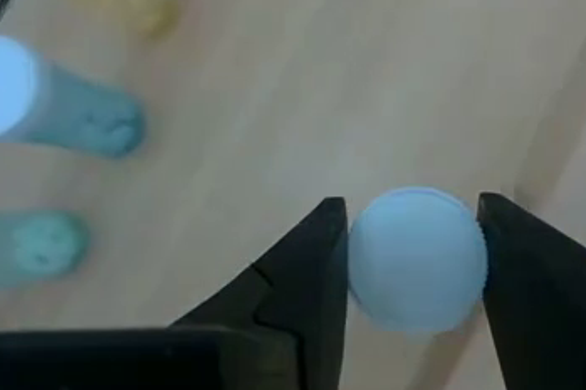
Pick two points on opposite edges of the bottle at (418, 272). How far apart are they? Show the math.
True size ≈ 2.4 cm
Edges: (418, 187), (418, 332)
Size in the image = 332 - 187 = 145 px
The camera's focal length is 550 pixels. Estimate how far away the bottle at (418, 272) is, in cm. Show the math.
Depth = focal length * true size / size in the image = 550 * 2.4 / 145 = 9.1 cm
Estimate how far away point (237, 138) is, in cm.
19.8
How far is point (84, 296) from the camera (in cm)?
19.3
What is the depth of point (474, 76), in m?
0.190
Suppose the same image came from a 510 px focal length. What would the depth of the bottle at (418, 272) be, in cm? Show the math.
Depth = focal length * true size / size in the image = 510 * 2.4 / 145 = 8.4 cm
